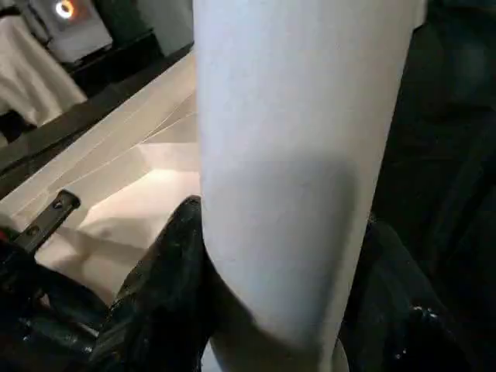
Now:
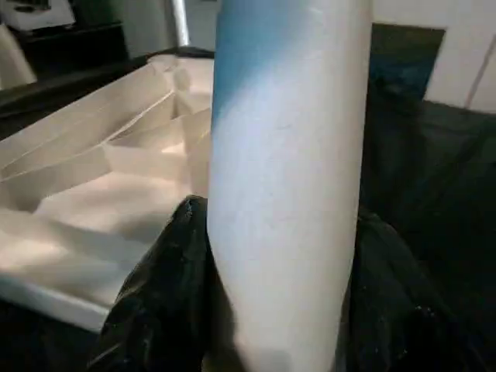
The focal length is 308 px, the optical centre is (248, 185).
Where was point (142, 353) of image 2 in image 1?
on the gripper
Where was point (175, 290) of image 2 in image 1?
on the gripper
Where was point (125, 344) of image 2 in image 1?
on the gripper
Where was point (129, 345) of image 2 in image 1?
on the gripper
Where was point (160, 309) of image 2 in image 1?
on the gripper
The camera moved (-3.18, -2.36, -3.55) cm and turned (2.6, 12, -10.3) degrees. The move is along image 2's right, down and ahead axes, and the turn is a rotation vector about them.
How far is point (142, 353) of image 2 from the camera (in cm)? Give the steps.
Same point in image 1: it moves with the camera, so can't triangulate
Depth ≈ 5.0 cm
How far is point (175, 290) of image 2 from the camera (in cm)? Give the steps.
Same point in image 1: it moves with the camera, so can't triangulate
Depth ≈ 6.1 cm
